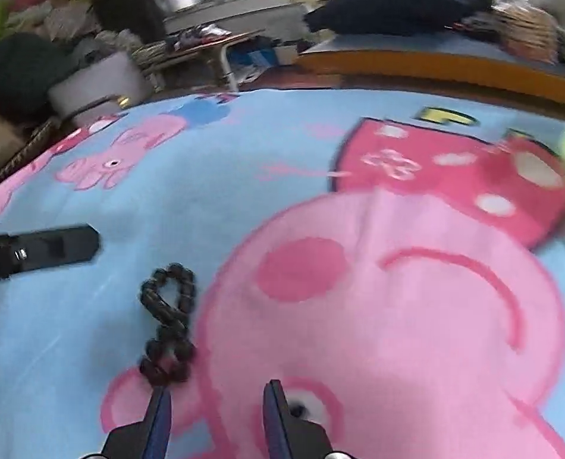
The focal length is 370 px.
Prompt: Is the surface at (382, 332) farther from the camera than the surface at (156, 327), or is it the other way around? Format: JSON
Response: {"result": "surface at (156, 327)"}

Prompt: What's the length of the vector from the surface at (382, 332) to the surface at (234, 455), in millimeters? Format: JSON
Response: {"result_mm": 76}

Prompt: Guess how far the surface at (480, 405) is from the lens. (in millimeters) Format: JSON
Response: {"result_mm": 109}

